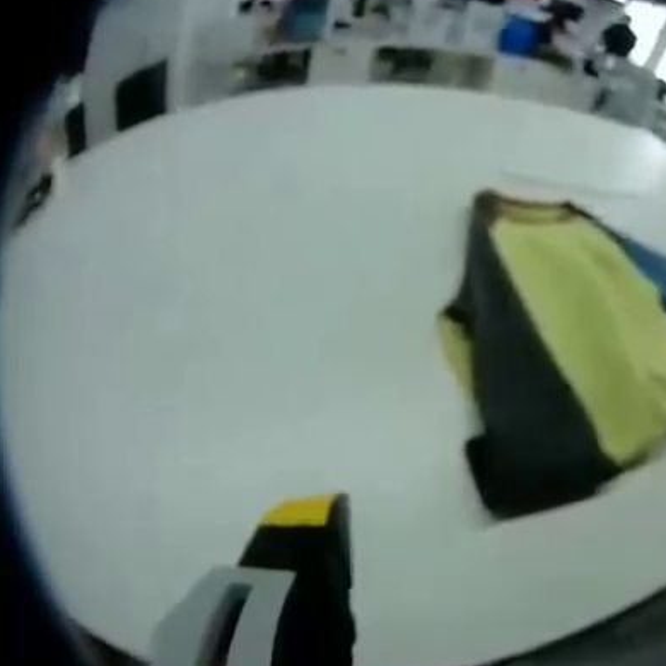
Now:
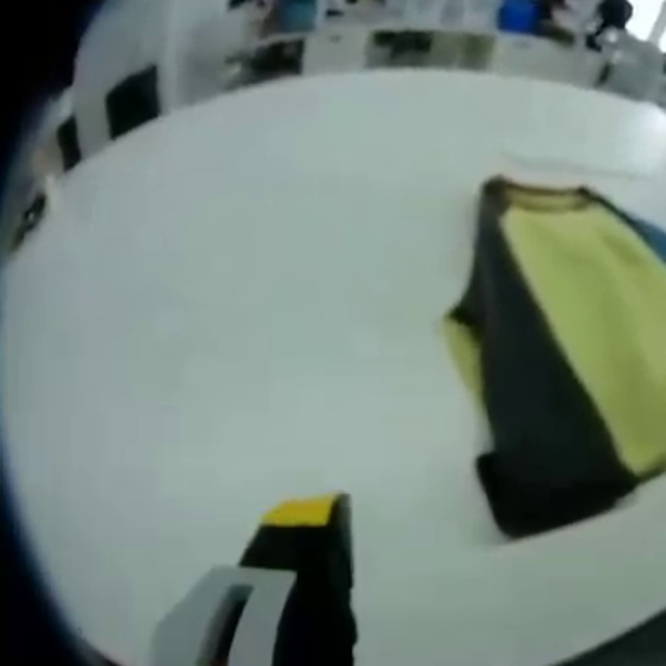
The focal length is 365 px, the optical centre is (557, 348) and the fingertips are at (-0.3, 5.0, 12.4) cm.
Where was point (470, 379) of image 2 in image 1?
[460, 370]
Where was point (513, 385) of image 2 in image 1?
[501, 376]
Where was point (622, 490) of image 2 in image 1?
[603, 478]
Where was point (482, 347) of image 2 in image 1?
[472, 342]
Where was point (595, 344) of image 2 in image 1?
[579, 343]
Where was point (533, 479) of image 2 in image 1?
[520, 464]
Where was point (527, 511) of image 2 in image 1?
[513, 495]
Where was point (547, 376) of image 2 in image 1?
[533, 370]
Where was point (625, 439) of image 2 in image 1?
[608, 431]
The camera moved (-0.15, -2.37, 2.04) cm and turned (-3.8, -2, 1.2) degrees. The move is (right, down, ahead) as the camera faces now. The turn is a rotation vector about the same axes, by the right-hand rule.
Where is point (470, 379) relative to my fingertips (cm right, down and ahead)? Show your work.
In image 1: (460, 370)
Lens distortion: small
Without the rotation = (460, 370) rotated by (3.8, 2, -1.2) degrees = (474, 348)
Parallax in y = 348 - 379 = -31 px
Pixels from centre = 348 - 348 = 0 px
Depth = (focal length * move down - pixels from centre * move ahead) / parallax = (365 * (-2.37) - 0 * 2.04) / (-31) = (-865.05 - 0) / (-31) = -865.05 / (-31) = 27.9 cm
Right of the camera ~ -6.8 cm
Down from the camera ~ 2.5 cm
Offset = (right, down, depth) - fingertips = (-6.8, 2.5, 27.9) - (-0.3, 5.0, 12.4) = (-6.5, -2.5, 15.5) cm
If I closed now, would that point be between the fingertips? no
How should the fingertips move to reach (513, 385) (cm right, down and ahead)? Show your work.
In image 1: (501, 376)
Lens distortion: small
Without the rotation = (501, 376) rotated by (3.8, 2, -1.2) degrees = (514, 353)
Parallax in y = 353 - 385 = -32 px
Pixels from centre = 353 - 348 = 5 px
Depth = (focal length * move down - pixels from centre * move ahead) / parallax = (365 * (-2.37) - 5 * 2.04) / (-32) = (-865.05 - 10.2) / (-32) = -875.25 / (-32) = 27.4 cm
Right of the camera = (x - centre x) * depth / focal length = (513 - 557) * 27.4 / 365 = -3.3 cm
Down from the camera = (y - centre y) * depth / focal length = (385 - 348) * 27.4 / 365 = 2.8 cm
Offset = (right, down, depth) - fingertips = (-3.3, 2.8, 27.4) - (-0.3, 5.0, 12.4) = (-3.0, -2.2, 15.0) cm
If I closed now, would that point be between the fingertips? no
